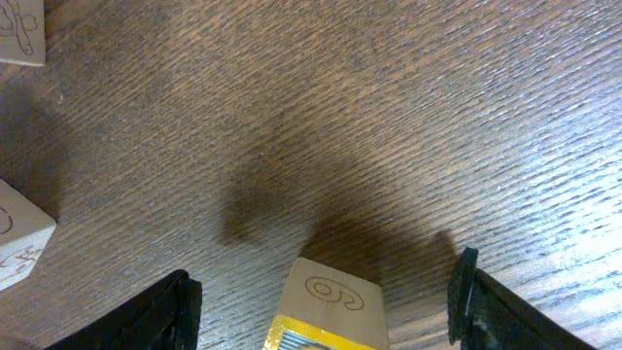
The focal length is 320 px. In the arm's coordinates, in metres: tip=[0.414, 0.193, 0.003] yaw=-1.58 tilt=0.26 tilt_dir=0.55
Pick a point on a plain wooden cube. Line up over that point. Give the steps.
Plain wooden cube: at (328, 317)
Spot straight below the gripper: (307, 289)
Gap right in the picture ~ 0.008 m
Gap up in the picture ~ 0.001 m
Picture right, in the arm's axes = (cos(yaw), sin(yaw)) = (cos(-1.58), sin(-1.58)) = (-0.009, -1.000)
Picture up, in the arm's axes = (-sin(yaw), cos(yaw)) = (1.000, -0.009)
Move = gap right * picture right + gap up * picture up = 0.008 * (-0.009, -1.000) + 0.001 * (1.000, -0.009) = (0.001, -0.008) m
Goal = tip + move = (0.414, 0.193) + (0.001, -0.008) = (0.415, 0.185) m
Distance to move = sqrt(0.001**2 + (-0.008)**2) = 0.008 m
Lined up before moving (within 0.02 m)? 0.008 < 0.02, so yes
